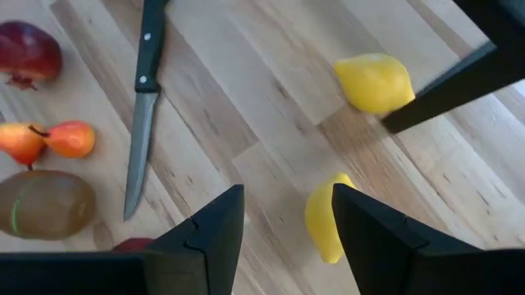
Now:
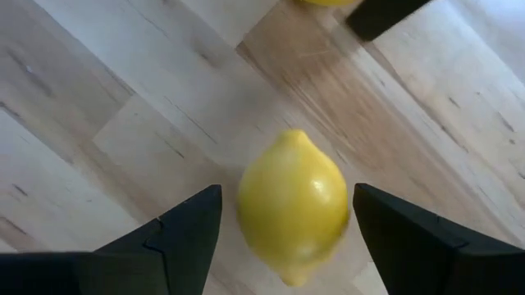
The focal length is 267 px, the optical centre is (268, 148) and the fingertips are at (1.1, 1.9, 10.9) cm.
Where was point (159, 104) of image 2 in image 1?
[270, 149]
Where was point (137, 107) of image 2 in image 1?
[258, 148]
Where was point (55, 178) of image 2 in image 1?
[208, 177]
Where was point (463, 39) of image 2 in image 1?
[456, 142]
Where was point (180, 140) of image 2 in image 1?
[276, 169]
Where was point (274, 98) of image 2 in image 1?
[332, 156]
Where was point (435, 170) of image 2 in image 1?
[429, 219]
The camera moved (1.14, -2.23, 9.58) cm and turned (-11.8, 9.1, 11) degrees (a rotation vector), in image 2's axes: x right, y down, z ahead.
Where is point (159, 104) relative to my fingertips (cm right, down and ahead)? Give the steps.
Match in image 1: (270, 149)
Lens distortion: small
With the camera's turn undone = (270, 149) rotated by (11.8, -9.1, -11) degrees = (222, 97)
Shift in x = 222 - 159 = 63 px
Pixels from centre = 222 - 268 = -46 px
Depth = (focal length × move right - pixels from centre × move ahead) / shift = (267 × 1.14 - (-46) × 9.58) / 63 = (304.38 - (-440.68)) / 63 = 745.06 / 63 = 11.8 cm
Right of the camera = (x - centre x) × depth / focal length = (159 - 268) × 11.8 / 267 = -4.8 cm
Down from the camera = (y - centre y) × depth / focal length = (104 - 148) × 11.8 / 267 = -1.9 cm
Offset = (right, down, depth) - fingertips = (-4.8, -1.9, 11.8) - (1.1, 1.9, 10.9) = (-5.9, -3.8, 0.9) cm
Between the fingers? no
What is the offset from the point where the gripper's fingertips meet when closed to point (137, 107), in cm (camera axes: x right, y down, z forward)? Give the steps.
Match in image 1: (258, 148)
Lens distortion: small
With the camera's turn undone = (258, 148) rotated by (11.8, -9.1, -11) degrees = (209, 98)
Shift in x = 209 - 137 = 72 px
Pixels from centre = 209 - 268 = -59 px
Depth = (focal length × move right - pixels from centre × move ahead) / shift = (267 × 1.14 - (-59) × 9.58) / 72 = (304.38 - (-565.22)) / 72 = 869.6 / 72 = 12.1 cm
Right of the camera = (x - centre x) × depth / focal length = (137 - 268) × 12.1 / 267 = -5.9 cm
Down from the camera = (y - centre y) × depth / focal length = (107 - 148) × 12.1 / 267 = -1.9 cm
Offset = (right, down, depth) - fingertips = (-5.9, -1.9, 12.1) - (1.1, 1.9, 10.9) = (-7.0, -3.8, 1.2) cm
Between the fingers? no
